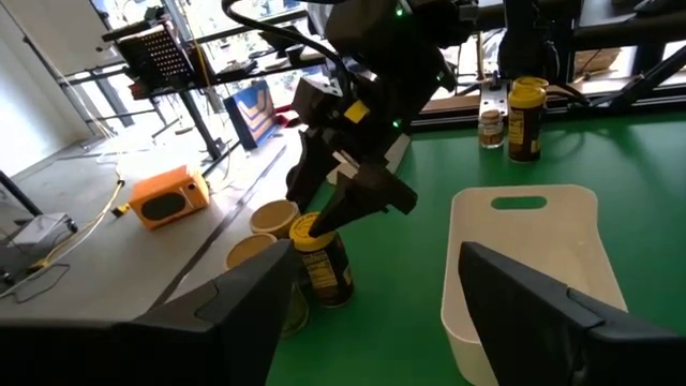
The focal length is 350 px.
Suppose two copies of the white bin at (547, 236) slid sideways at the same speed in opposite directions. Which way, left or right, is the one that exits the photo last going?
Answer: Left.
Cutting the print down the middle and keeping only the left piece, would you still have most of the white bin at (547, 236)?
Answer: No.
